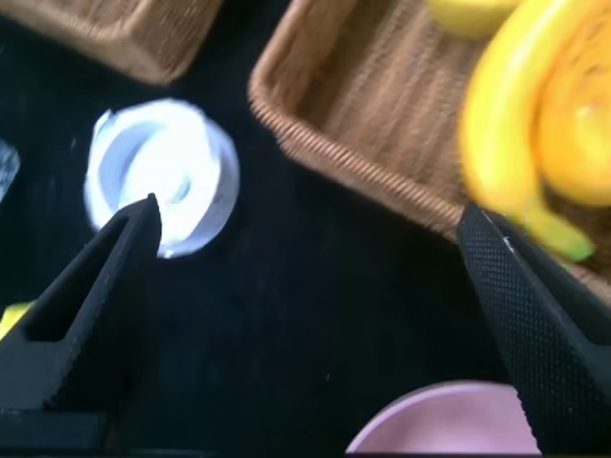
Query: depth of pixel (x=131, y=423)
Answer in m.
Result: 0.285 m
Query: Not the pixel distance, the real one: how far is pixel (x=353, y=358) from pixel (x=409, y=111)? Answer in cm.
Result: 16.2 cm
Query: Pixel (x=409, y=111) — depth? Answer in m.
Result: 0.271 m
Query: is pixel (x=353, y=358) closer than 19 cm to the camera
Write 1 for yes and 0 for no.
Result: 0
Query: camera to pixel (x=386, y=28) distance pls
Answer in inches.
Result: 10.9 in
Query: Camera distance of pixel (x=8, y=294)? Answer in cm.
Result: 31.3 cm
